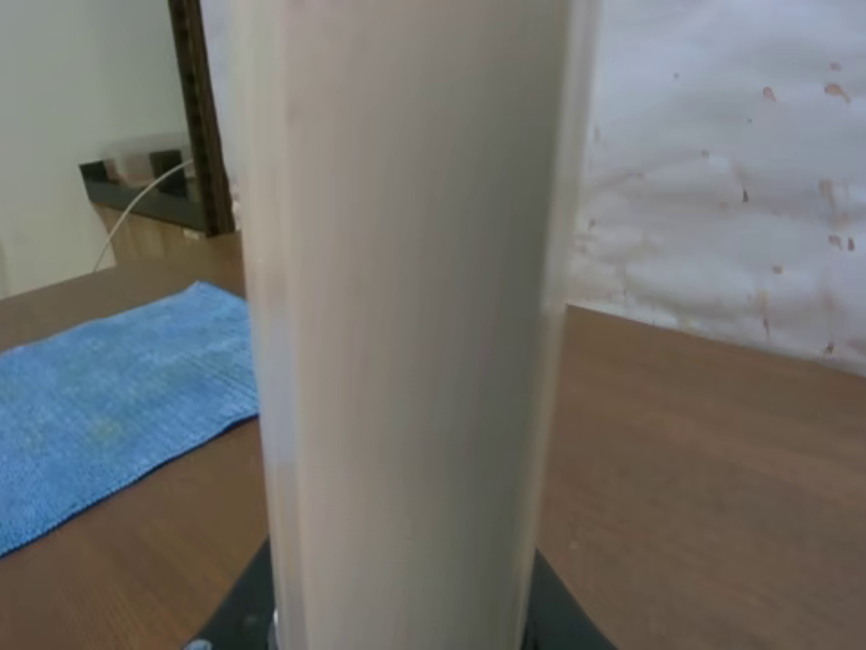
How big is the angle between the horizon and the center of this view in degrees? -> approx. 25°
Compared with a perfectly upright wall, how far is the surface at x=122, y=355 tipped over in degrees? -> approx. 90°
